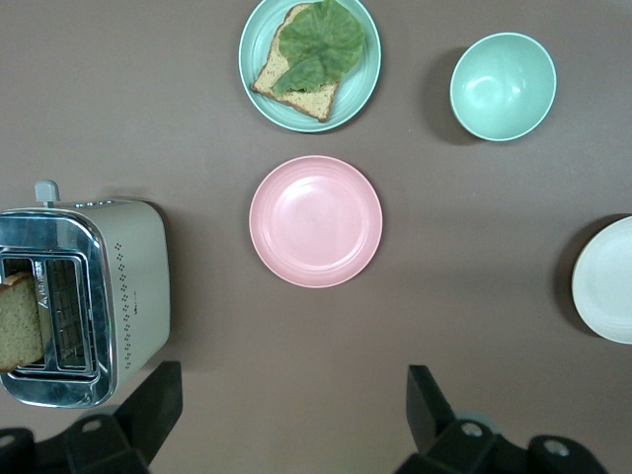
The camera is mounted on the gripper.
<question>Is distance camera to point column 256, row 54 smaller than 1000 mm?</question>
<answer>yes</answer>
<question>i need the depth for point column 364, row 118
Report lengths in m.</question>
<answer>0.559 m</answer>
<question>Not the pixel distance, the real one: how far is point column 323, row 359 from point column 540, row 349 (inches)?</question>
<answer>13.7 in</answer>
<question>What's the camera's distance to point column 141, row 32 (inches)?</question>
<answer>21.8 in</answer>
